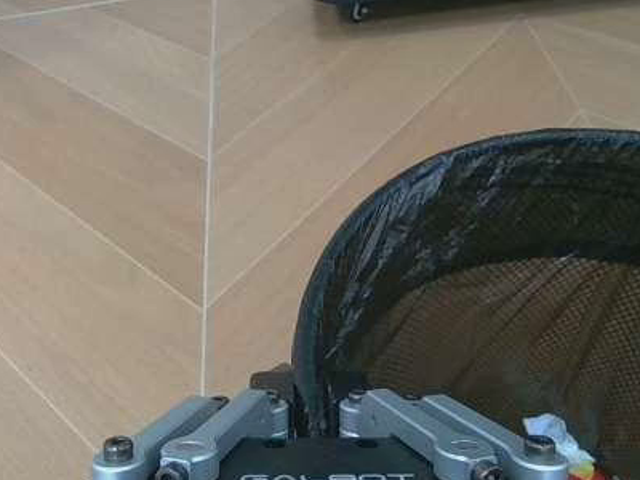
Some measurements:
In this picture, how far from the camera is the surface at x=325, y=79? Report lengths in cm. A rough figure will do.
About 76 cm.
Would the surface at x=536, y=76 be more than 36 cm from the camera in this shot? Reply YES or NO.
YES.
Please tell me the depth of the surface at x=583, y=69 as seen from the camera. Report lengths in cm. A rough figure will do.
About 73 cm.
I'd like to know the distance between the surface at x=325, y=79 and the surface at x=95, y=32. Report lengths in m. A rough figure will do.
About 0.37 m.
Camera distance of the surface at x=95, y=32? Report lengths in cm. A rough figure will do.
About 89 cm.
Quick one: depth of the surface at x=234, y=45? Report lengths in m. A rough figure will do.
About 0.84 m.
